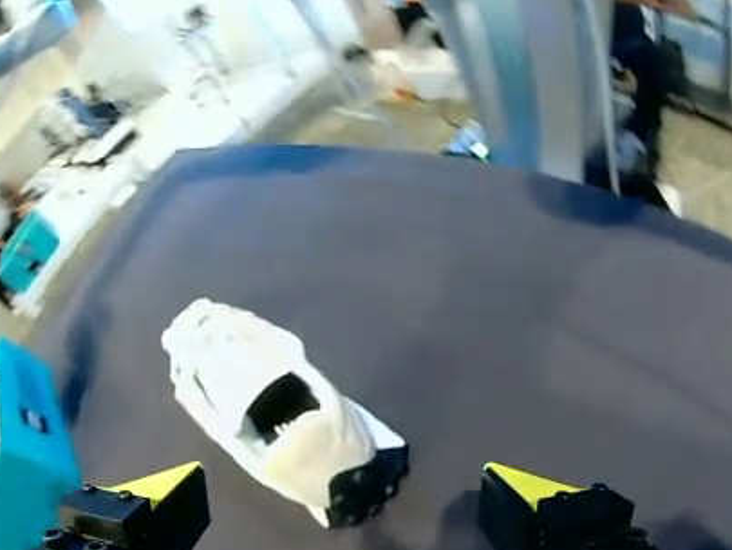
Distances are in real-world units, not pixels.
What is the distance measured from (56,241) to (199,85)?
10.465ft

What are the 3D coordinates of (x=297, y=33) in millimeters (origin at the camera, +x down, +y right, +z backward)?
(-2203, -573, -2921)

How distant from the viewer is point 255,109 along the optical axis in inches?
108.15

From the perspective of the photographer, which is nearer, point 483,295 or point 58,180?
point 483,295

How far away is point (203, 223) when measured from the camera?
2.032 ft

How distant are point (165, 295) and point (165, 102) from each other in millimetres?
5215

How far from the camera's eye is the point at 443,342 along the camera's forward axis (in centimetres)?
32.8

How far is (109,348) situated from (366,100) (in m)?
2.425

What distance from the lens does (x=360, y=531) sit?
0.245 meters

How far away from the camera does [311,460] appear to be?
196mm

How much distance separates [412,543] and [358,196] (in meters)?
0.406

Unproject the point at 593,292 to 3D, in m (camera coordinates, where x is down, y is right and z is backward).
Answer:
(0.009, 0.208, -0.306)

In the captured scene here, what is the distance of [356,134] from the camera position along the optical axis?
2.196 metres

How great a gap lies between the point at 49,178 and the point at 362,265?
4407 millimetres

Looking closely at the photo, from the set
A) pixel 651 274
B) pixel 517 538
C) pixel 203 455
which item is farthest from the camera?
pixel 203 455

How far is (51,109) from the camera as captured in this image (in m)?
3.308

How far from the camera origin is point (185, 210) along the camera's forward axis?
0.684 metres

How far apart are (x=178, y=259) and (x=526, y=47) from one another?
2.277ft

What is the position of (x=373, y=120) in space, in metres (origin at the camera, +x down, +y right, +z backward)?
(-0.968, 0.053, -2.256)

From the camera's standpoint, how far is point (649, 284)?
11.31 inches

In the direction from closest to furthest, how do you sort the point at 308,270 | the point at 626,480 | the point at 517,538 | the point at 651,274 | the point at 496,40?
the point at 517,538, the point at 626,480, the point at 651,274, the point at 308,270, the point at 496,40

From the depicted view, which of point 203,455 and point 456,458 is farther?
point 203,455
